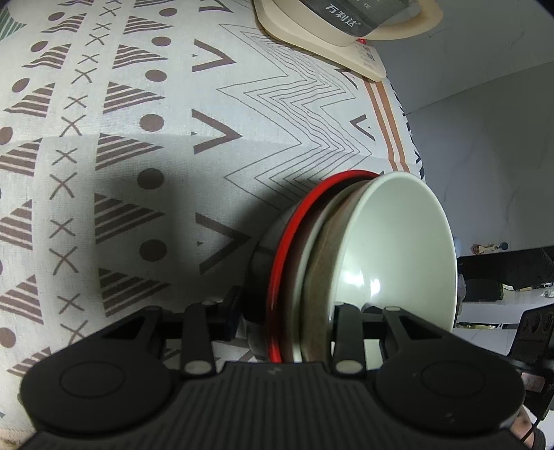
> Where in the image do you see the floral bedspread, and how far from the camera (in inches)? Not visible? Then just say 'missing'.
missing
> farther from camera: the surface at column 343, row 340 or the surface at column 201, row 90?
It would be the surface at column 201, row 90.
> Point to the patterned tablecloth. Not visible? Then just say 'missing'.
column 145, row 114
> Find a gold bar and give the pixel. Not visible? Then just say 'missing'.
missing
